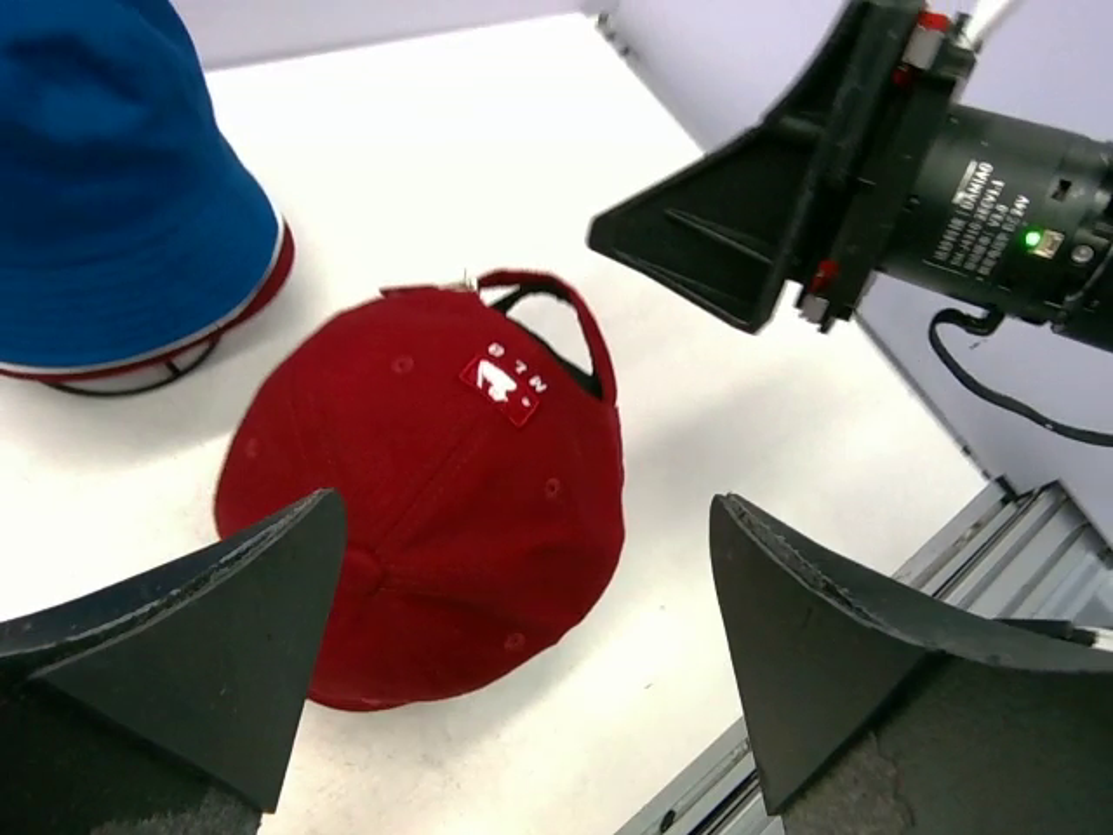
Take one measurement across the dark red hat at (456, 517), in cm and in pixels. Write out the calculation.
True size ~ 15.9 cm
Endpoints: (344, 312), (532, 655)
Apparent size = sqrt((532 - 344)**2 + (655 - 312)**2) = 391 px
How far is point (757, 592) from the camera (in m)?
0.12
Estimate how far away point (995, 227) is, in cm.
20.3
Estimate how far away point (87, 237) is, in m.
0.33
